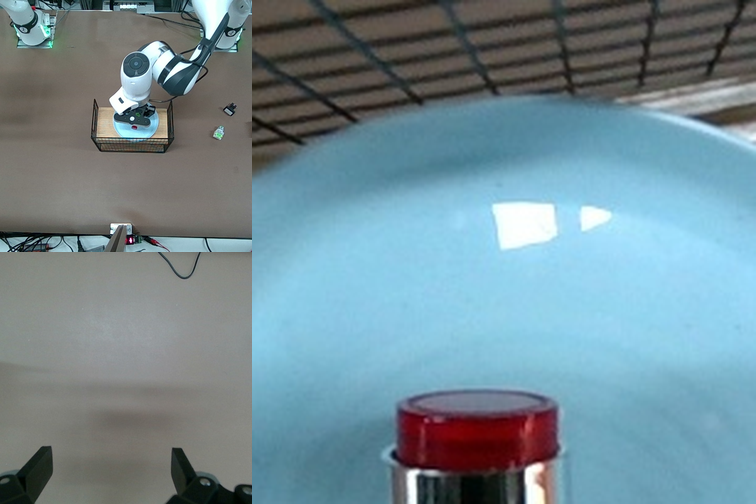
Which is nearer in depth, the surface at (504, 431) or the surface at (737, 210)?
The surface at (504, 431)
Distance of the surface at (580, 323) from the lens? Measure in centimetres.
17.8 cm
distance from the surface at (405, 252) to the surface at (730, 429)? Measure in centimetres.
6.9 cm
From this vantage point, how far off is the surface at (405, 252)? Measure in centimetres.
17.9 cm
